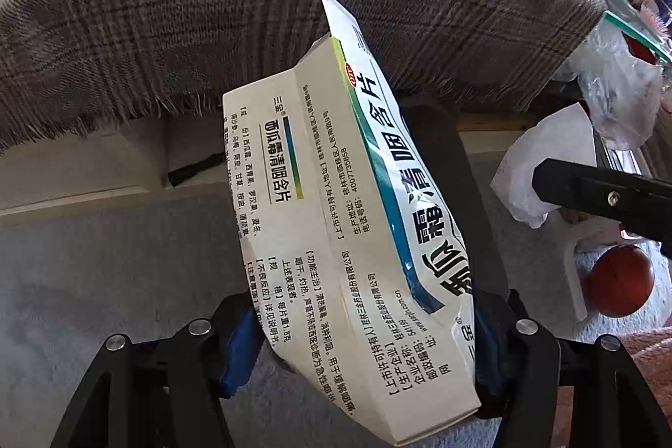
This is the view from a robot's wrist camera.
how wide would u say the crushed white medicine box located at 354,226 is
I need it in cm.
Roughly 6.8 cm.
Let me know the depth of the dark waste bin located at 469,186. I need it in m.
The camera is 0.256 m from the dark waste bin located at 469,186.
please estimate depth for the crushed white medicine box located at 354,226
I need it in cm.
Close to 9.0 cm.
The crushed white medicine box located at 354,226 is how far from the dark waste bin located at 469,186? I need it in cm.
About 19.1 cm apart.
